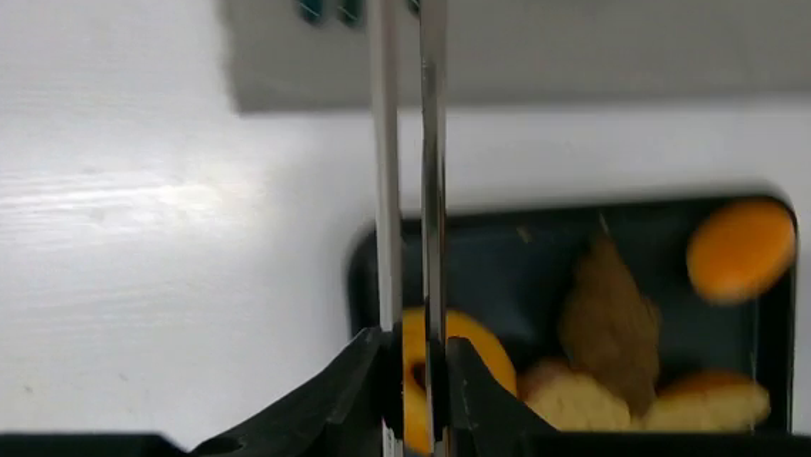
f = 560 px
Question: How far apart sideways are the gripper tips and the glossy orange bun at (741,248), and in what direction? Answer in a sentence.
Answer: The lateral offset of the glossy orange bun at (741,248) from the gripper fingertips is 213 millimeters right.

Question: Forward distance along the tool axis, fingertips to the glossy orange bun at (741,248)? Answer in a sentence.
Answer: The axial distance from the jaws to the glossy orange bun at (741,248) is 179 millimeters.

